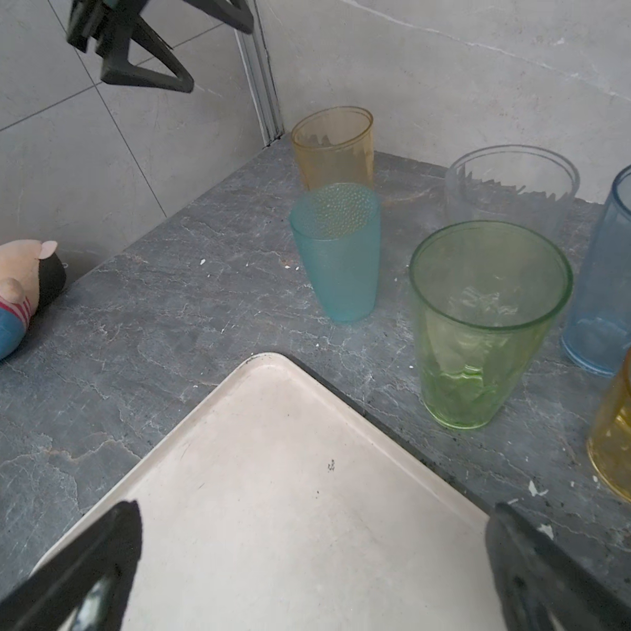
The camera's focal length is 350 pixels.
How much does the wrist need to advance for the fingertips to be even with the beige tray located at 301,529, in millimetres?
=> I'd say 106 millimetres.
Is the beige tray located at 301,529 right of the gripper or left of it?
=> left
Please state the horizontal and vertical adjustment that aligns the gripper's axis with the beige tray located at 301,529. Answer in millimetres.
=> Go 12 millimetres left and 160 millimetres down.
